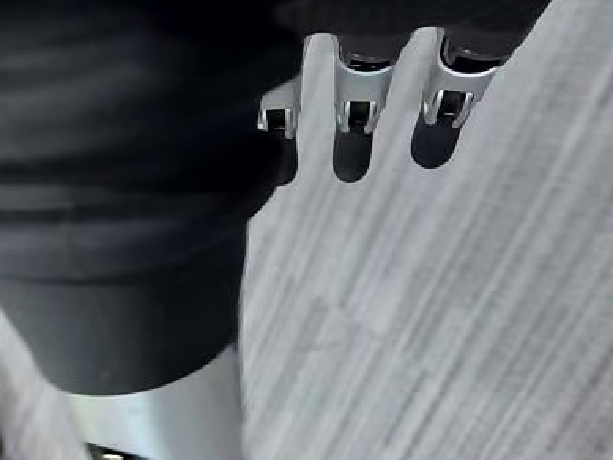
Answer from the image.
point [468, 336] ↔ point [462, 150] distance (mm) ... 261
farther one between point [440, 361] and point [103, 382] ... point [440, 361]
point [487, 443] or point [145, 427] in front ... point [145, 427]
point [468, 336] depth (from camera) (mm) ... 642
point [462, 150] camera range (mm) ... 704
point [451, 405] ↔ point [487, 443] distance (mm) ... 63
